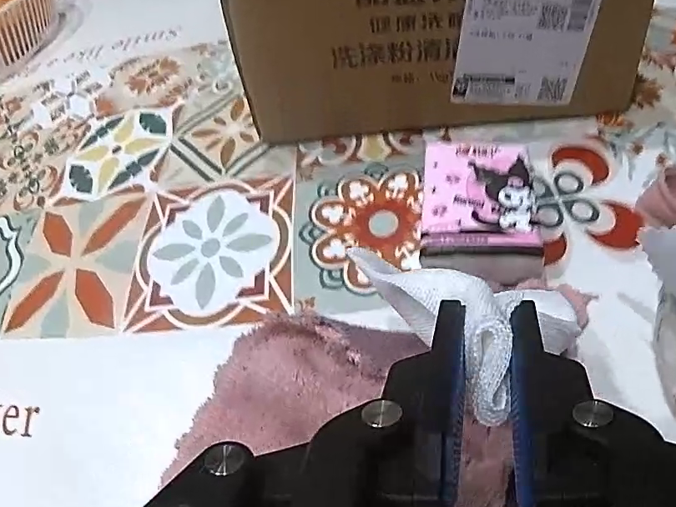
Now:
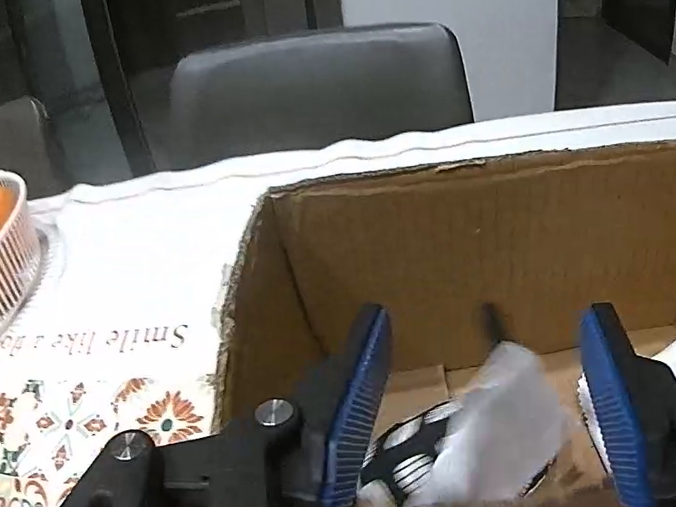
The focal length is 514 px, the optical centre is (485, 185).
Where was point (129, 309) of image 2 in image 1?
[134, 29]
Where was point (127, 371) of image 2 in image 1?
[127, 57]
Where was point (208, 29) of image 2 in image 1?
out of view
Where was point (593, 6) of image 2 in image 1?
out of view
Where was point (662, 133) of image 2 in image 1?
out of view
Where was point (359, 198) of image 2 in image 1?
out of view
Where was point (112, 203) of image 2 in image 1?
out of view
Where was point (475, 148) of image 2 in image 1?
out of view
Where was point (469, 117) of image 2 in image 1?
out of view
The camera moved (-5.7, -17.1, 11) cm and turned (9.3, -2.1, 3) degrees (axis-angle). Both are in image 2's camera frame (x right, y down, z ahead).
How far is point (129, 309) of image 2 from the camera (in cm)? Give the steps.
Same point in image 1: (134, 29)
Lens distortion: too large to triangulate
Estimated depth ~ 33.5 cm
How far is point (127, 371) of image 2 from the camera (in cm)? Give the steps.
Same point in image 1: (127, 57)
Lens distortion: too large to triangulate
Estimated depth ~ 28.6 cm
